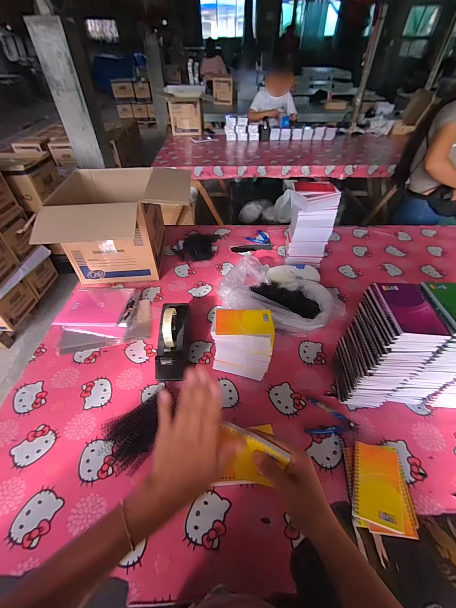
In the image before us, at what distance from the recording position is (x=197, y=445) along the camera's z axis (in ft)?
1.082

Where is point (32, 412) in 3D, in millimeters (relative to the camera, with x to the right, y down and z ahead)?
(-474, 262, 638)

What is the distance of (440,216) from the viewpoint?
1.462 metres

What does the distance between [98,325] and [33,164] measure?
6.134 ft

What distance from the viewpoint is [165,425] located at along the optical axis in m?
0.336

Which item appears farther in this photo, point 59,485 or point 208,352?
point 208,352

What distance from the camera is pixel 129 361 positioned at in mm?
731

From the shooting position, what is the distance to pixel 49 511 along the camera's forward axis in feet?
1.638

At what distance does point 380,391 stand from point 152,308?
68.7 centimetres

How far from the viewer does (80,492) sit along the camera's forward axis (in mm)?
518

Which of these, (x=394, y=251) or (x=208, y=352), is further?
(x=394, y=251)

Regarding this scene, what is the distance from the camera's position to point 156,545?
1.523 feet

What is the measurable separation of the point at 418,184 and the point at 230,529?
1751mm

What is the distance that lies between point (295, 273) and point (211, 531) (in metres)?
0.731

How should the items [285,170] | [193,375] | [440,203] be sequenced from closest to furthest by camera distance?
[193,375] < [440,203] < [285,170]

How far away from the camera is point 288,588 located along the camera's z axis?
0.430m

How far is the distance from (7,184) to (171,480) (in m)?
2.349

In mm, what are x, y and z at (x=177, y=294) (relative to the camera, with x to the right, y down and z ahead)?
(-180, -34, 934)

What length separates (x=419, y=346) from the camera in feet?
1.517

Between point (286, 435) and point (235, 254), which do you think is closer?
point (286, 435)

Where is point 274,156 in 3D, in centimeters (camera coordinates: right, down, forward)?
(36.2, -115.7, 206.2)

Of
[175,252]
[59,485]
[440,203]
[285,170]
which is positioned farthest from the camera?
[285,170]

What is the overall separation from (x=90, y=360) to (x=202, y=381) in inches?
21.30
